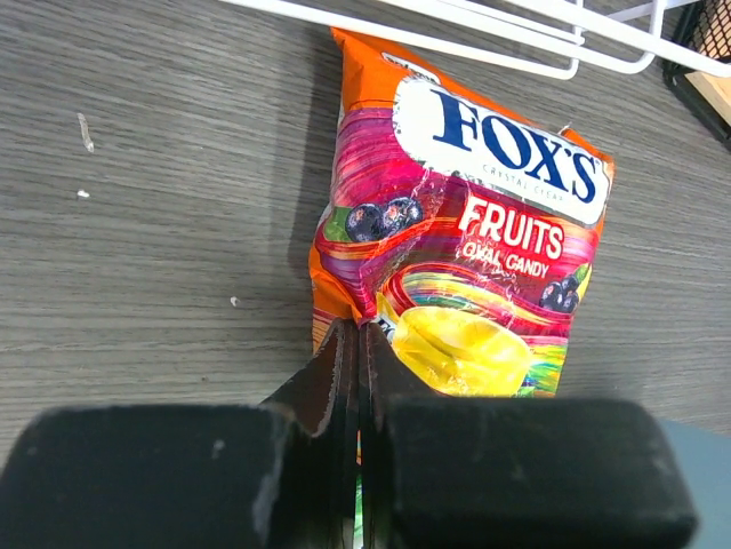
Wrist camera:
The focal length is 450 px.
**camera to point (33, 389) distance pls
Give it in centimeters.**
13.3 centimeters

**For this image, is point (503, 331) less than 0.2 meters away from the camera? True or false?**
True

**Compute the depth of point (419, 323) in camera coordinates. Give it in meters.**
0.140 meters

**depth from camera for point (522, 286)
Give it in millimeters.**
149 millimeters

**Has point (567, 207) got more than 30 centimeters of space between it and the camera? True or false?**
False

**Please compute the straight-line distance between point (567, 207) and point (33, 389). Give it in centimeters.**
17.9 centimeters

